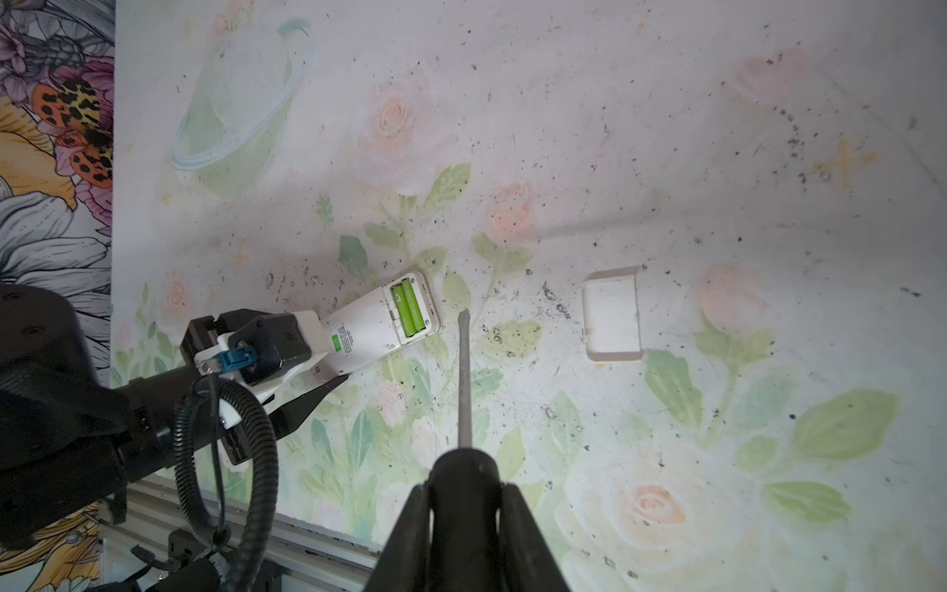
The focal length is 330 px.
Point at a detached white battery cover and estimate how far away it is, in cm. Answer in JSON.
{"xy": [609, 299], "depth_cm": 23.7}
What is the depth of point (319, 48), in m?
0.356
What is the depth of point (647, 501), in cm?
22.8
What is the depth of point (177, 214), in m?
0.455
